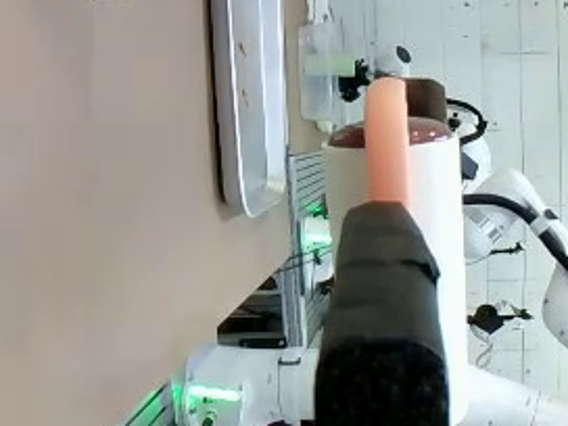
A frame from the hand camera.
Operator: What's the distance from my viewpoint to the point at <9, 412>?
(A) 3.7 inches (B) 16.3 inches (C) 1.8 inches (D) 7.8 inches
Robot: (B) 16.3 inches
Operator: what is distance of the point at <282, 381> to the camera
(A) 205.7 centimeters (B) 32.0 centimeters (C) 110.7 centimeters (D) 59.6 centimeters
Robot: (C) 110.7 centimeters
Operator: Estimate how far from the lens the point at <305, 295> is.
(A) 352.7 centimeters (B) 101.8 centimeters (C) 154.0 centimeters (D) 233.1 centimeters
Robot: (D) 233.1 centimeters
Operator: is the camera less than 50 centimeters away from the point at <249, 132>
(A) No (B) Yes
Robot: (A) No
